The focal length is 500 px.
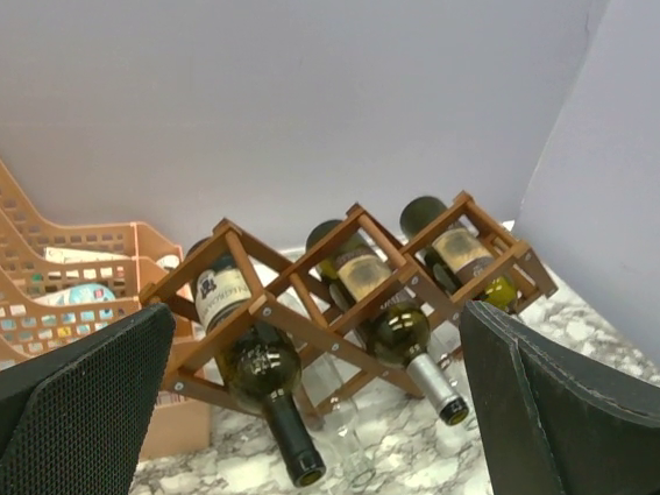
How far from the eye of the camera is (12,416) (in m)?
0.07

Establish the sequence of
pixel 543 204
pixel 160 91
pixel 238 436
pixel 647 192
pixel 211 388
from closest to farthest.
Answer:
pixel 211 388
pixel 238 436
pixel 160 91
pixel 647 192
pixel 543 204

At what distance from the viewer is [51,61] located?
1.920ft

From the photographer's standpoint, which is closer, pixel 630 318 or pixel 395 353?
pixel 395 353

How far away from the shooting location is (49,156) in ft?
2.13

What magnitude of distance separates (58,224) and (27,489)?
2.333ft

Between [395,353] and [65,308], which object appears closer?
[395,353]

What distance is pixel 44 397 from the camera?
0.08 metres

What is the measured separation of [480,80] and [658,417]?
2.773 feet

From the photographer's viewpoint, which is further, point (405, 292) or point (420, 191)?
point (420, 191)

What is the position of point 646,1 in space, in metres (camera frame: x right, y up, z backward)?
(0.496, 0.385, -0.772)

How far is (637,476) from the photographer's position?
0.06 meters

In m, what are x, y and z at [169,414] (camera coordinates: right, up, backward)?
(-0.161, -0.167, -0.507)

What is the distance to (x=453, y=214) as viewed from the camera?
0.64 metres

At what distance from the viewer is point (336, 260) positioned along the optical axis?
1.950ft

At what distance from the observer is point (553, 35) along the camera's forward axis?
830 mm

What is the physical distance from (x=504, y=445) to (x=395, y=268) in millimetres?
425

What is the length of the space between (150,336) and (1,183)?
0.63 metres

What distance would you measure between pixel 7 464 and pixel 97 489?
1.27 inches

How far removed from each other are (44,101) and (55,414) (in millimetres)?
633

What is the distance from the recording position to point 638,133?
31.98 inches

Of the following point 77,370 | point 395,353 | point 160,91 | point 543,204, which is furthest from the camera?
point 543,204

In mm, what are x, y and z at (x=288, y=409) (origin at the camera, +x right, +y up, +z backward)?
(-36, -139, -433)
